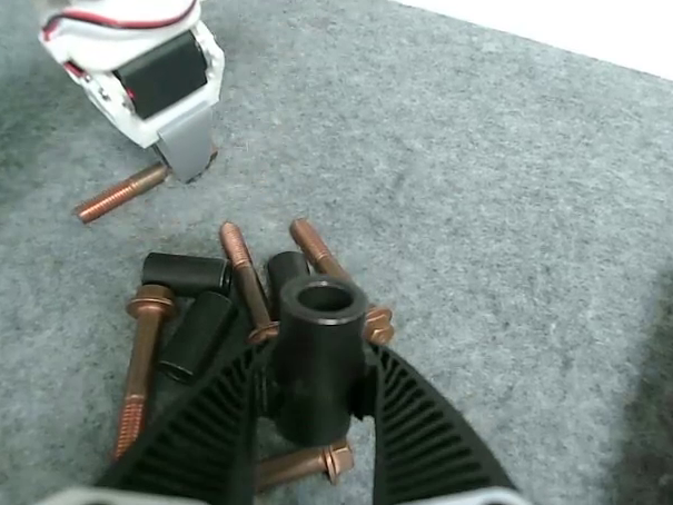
Estimate, in the real 3D scene, the distance from the spot at pixel (x=599, y=307) to the spot at pixel (x=279, y=125). In millimetres, please.
=> ~192 millimeters
What's farther from the viewpoint: the spot at pixel (x=599, y=307) or the spot at pixel (x=337, y=70)?
=> The spot at pixel (x=337, y=70)
distance from the spot at pixel (x=461, y=439) to the spot at pixel (x=377, y=119) in millimetres?
=> ~239 millimeters
Measured from the camera, is the spot at pixel (x=277, y=478) farther than the spot at pixel (x=377, y=119)?
=> Nope
Which has the lower depth value, the spot at pixel (x=461, y=439) or the spot at pixel (x=279, y=125)?
=> The spot at pixel (x=461, y=439)
Tell me the distance from the viewpoint to the spot at pixel (x=269, y=166). In millimetres, please.
=> ~270 millimeters
